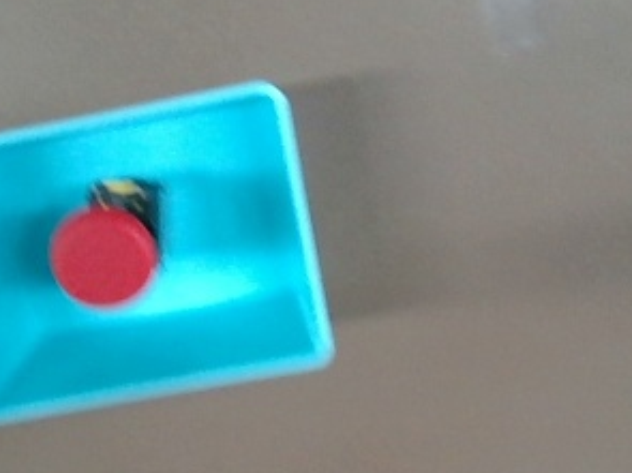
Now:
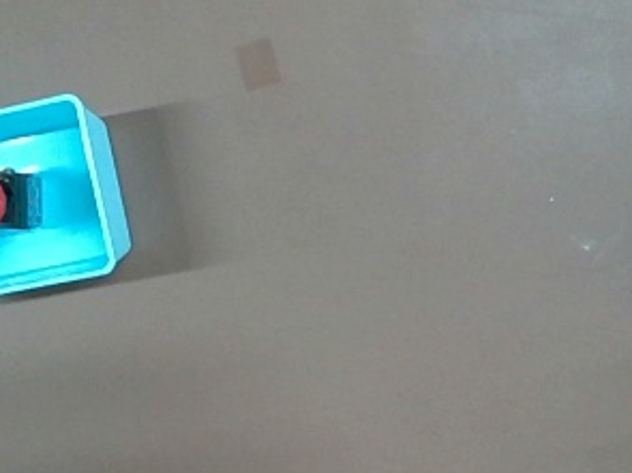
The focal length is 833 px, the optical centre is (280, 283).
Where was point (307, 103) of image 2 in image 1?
[576, 72]
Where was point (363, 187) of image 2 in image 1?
out of view
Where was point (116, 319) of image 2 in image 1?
[277, 381]
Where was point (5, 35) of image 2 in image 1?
out of view
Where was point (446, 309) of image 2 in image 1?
out of view
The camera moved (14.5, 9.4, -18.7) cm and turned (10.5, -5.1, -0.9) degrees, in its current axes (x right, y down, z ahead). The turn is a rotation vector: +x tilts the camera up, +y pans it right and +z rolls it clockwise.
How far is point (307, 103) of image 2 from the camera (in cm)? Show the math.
Same point in image 1: (576, 72)
Lens distortion: small
With the camera's turn undone = (576, 72) rotated by (-10.5, 5.1, 0.9) degrees = (655, 230)
Shift in x = 655 - 307 = 348 px
Pixels from centre = 655 - 280 = 375 px
Depth = (focal length × move right - pixels from centre × move ahead) / shift = (833 × 14.5 - 375 × (-18.7)) / 348 = (12078.5 - (-7012.5)) / 348 = 19091 / 348 = 54.9 cm
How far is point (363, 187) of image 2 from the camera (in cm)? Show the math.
Same point in image 1: out of view, so can't triangulate
Depth by eye ≈ 54.9 cm
